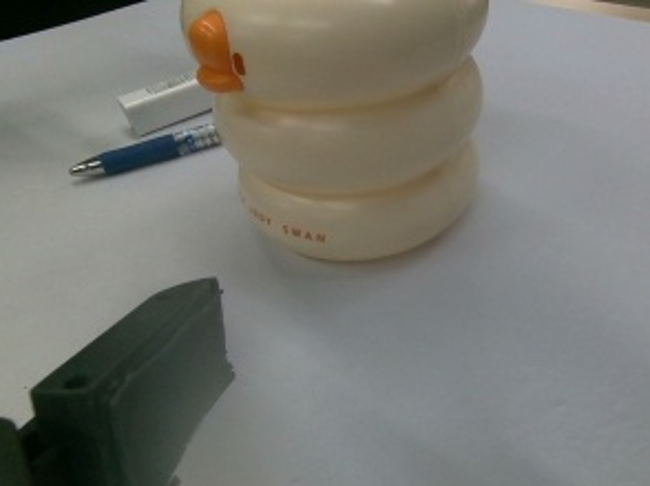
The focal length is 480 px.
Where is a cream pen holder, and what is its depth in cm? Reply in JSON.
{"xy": [343, 122], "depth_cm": 14.6}
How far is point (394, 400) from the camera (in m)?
0.15
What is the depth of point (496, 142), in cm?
25.0
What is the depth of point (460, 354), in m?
0.16
